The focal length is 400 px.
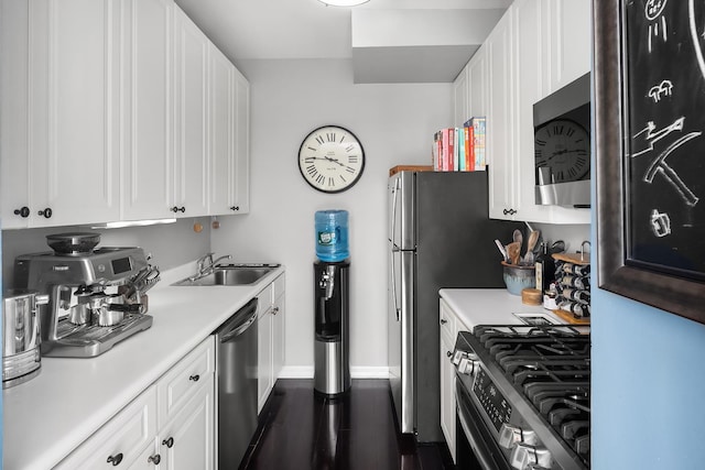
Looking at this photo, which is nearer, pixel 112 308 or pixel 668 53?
pixel 668 53

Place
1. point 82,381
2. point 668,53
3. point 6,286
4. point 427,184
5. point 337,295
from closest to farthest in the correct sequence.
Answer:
1. point 668,53
2. point 82,381
3. point 6,286
4. point 427,184
5. point 337,295

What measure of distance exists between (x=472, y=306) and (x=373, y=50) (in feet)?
5.68

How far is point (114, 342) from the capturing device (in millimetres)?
1456

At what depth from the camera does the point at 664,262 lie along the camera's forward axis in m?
0.43

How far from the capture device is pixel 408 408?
2457 millimetres

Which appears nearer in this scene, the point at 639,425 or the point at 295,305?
the point at 639,425

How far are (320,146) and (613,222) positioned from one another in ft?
9.85

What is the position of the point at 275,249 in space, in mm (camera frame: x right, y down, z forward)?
(-648, 121, 3408)

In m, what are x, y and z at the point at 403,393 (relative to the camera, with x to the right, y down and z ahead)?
(0.31, 0.97, 2.45)

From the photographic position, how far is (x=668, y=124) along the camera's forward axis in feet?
1.38

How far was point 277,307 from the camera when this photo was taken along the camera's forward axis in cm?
307

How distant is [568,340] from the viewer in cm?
138

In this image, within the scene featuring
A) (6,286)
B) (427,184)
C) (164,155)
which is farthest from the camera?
(427,184)

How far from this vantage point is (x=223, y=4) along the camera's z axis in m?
2.53

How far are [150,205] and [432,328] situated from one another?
5.55 feet

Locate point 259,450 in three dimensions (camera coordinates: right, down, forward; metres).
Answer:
(-0.55, 1.27, 2.37)

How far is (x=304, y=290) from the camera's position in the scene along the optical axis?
134 inches

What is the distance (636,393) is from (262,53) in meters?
3.42

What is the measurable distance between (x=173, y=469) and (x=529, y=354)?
1256 millimetres

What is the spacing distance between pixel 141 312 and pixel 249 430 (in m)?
0.98

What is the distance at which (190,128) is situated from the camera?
2285 millimetres

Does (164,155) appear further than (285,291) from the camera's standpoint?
No
